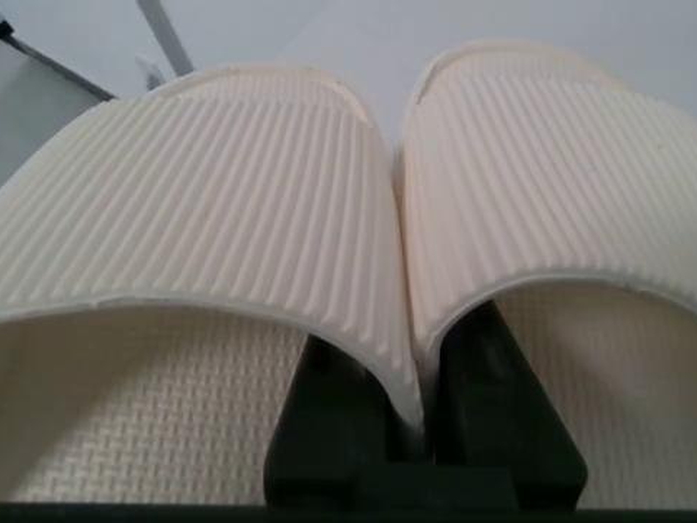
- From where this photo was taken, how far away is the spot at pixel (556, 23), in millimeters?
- 324 millimeters
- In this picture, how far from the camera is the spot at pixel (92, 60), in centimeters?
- 80.1 centimeters
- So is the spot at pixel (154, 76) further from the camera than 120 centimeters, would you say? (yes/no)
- no
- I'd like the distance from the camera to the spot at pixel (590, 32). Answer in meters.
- 0.315 meters
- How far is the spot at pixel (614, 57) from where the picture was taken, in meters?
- 0.306 meters
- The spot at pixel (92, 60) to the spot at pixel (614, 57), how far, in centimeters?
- 80.6 centimeters
